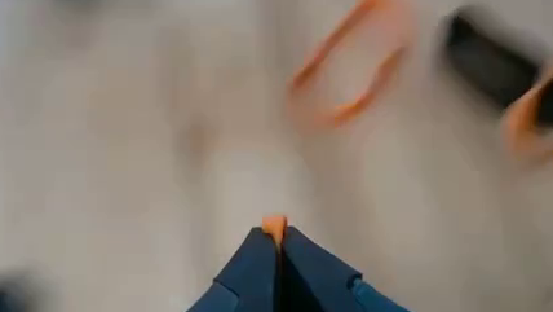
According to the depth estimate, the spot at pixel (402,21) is 21.0 cm from the camera.
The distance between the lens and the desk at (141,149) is 19.4 cm.
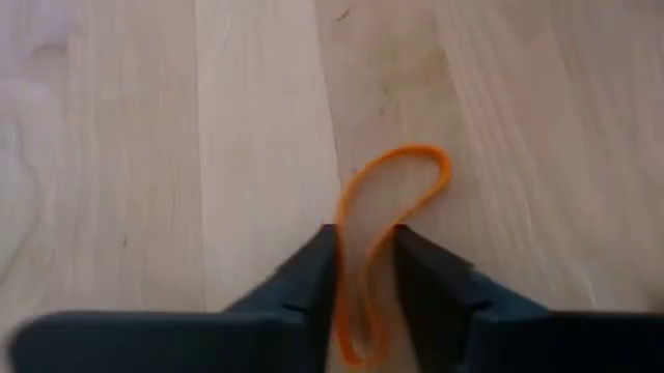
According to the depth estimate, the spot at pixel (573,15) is 12.3 cm from the camera.
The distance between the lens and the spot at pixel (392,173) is 10.6 cm.
